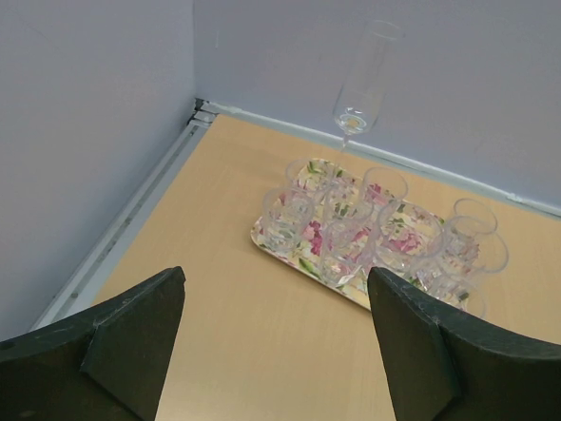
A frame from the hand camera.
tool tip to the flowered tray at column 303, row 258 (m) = 0.35
